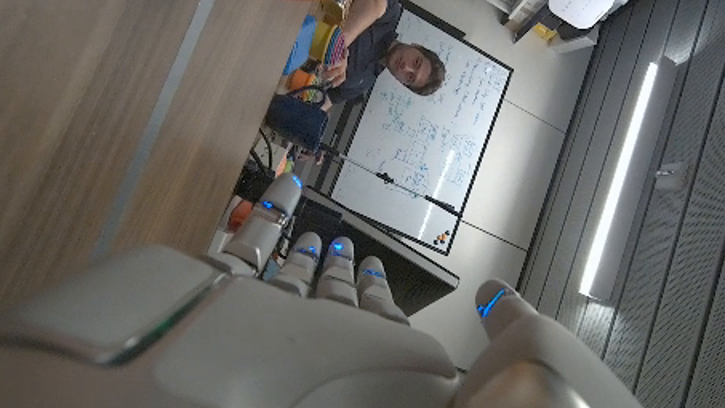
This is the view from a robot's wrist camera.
how much farther the spot at (591, 125) is than the spot at (597, 237): 2 ft
the spot at (394, 96) or the spot at (543, 189) in front: The spot at (394, 96)
camera range to the spot at (620, 124): 6 ft
range the spot at (437, 42) to the spot at (572, 271): 5 ft
depth of the spot at (572, 271): 6 ft
sensor-to-spot at (437, 42) distance: 7 ft
